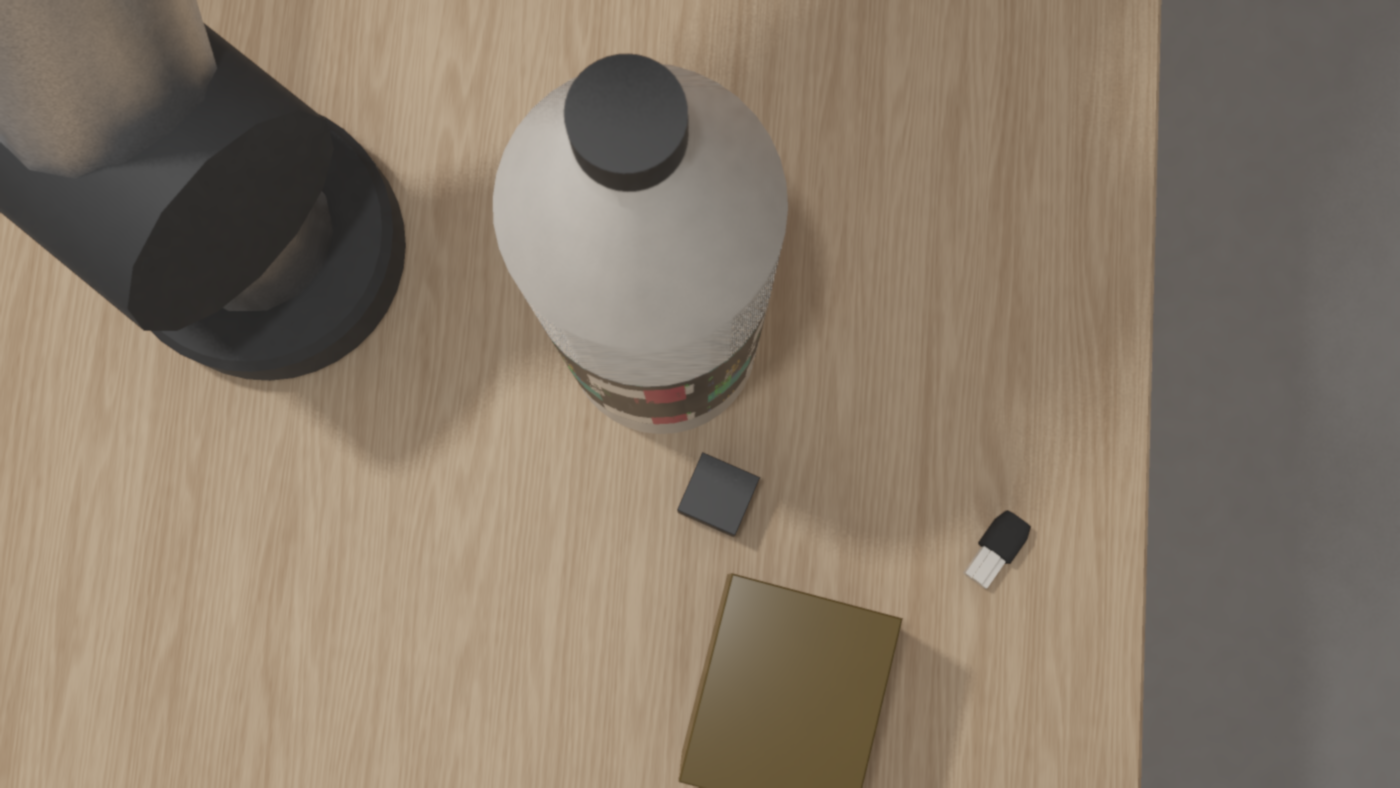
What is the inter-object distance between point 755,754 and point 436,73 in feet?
1.162

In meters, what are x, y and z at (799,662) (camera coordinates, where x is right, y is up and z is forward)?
(0.038, -0.103, 0.520)

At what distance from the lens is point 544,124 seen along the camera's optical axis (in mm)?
378

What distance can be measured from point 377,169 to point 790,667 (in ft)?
0.951

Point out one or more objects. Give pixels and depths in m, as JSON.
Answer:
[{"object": "box", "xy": [788, 691], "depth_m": 0.518}, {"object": "block", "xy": [718, 494], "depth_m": 0.595}]

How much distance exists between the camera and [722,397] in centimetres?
57.0

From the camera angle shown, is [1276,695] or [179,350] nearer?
[179,350]

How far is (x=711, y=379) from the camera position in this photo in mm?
496

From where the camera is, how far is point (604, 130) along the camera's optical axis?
12.76 inches

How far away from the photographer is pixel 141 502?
2.043 feet

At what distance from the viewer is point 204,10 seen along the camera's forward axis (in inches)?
25.79

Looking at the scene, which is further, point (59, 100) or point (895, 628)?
point (895, 628)

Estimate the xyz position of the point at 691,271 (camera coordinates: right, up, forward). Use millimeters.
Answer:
(-2, 34, 374)

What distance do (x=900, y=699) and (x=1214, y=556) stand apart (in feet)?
2.584

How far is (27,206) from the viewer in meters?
0.440

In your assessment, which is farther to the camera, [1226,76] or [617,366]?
[1226,76]

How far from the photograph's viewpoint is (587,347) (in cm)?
41.3

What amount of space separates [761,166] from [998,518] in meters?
0.278
